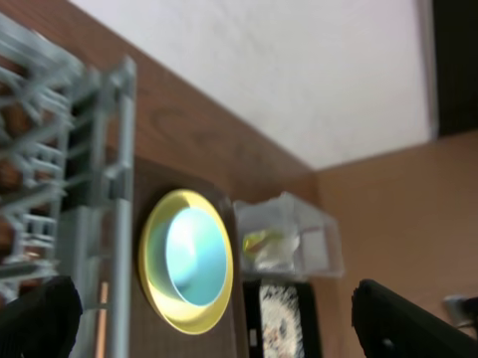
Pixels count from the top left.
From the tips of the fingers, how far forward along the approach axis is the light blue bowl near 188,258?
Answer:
28.5cm
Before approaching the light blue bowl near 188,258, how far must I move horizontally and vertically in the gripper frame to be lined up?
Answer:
left: 3.9cm / down: 22.4cm
